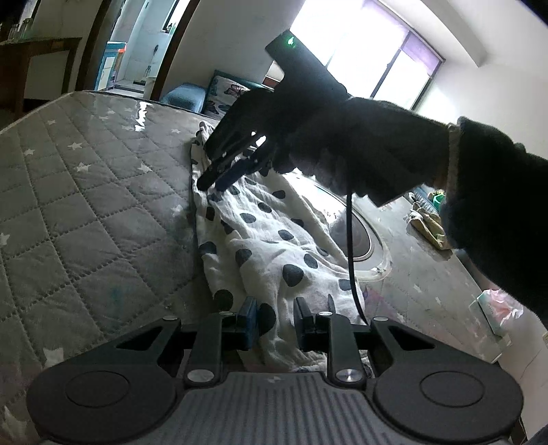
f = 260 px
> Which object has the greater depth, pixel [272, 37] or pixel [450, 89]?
Pixel [450, 89]
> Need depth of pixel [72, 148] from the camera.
0.26 m
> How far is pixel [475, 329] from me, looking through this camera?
0.39 m
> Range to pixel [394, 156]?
0.19 m
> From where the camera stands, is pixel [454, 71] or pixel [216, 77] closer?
Pixel [216, 77]
